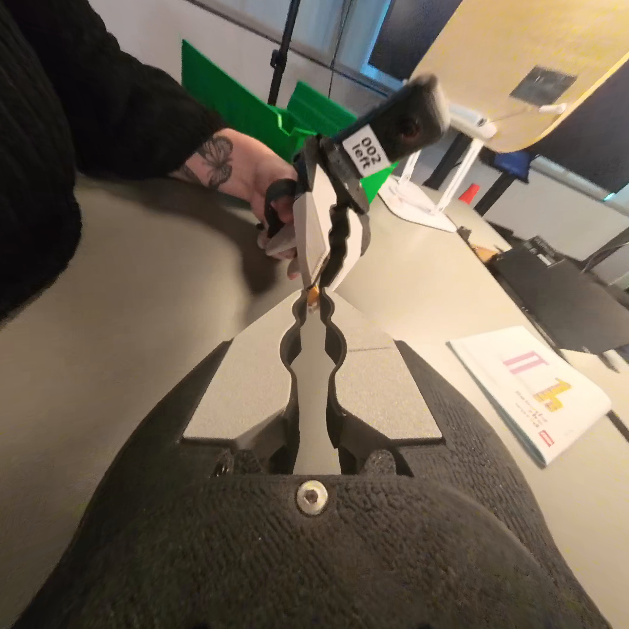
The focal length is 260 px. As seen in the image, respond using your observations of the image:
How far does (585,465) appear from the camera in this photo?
0.238 meters

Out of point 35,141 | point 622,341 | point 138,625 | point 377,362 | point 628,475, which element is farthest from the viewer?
point 622,341

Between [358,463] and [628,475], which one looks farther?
[628,475]

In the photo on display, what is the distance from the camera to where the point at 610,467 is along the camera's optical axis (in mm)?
247

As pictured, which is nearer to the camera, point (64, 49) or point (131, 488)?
point (131, 488)

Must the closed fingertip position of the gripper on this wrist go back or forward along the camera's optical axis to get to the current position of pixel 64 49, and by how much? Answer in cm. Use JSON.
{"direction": "forward", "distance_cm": 5.7}

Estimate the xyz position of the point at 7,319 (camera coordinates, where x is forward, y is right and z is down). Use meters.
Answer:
(0.155, -0.180, 0.003)

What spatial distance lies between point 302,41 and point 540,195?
306.7cm

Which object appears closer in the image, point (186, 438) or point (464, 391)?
point (186, 438)

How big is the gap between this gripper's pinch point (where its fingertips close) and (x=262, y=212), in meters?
0.150

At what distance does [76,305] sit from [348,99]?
2911 mm

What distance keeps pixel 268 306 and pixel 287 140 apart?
18.1cm

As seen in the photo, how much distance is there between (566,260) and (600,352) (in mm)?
181

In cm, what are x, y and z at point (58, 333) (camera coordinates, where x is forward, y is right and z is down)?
(15.9, -15.4, 1.1)

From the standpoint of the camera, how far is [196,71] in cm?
36.3

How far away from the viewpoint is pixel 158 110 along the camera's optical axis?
0.251 meters

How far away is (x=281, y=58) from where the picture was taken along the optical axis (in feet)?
2.310

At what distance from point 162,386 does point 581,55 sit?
23.52 inches

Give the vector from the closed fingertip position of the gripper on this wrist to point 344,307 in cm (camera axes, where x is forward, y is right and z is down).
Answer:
(-3.8, 1.3, 1.0)

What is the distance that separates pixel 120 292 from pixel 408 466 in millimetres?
214

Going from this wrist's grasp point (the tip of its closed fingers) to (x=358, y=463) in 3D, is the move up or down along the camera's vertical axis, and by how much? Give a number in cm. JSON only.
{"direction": "down", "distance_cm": 10.6}

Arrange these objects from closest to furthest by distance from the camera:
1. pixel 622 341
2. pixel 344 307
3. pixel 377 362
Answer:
pixel 377 362
pixel 344 307
pixel 622 341

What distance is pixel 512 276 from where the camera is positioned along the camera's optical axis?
1.725 feet

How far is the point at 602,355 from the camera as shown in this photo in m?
0.405

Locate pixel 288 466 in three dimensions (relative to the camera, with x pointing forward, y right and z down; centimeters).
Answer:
(15.5, -1.5, 8.9)

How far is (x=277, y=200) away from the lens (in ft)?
0.629

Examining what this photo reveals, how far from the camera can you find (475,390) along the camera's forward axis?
0.254 meters
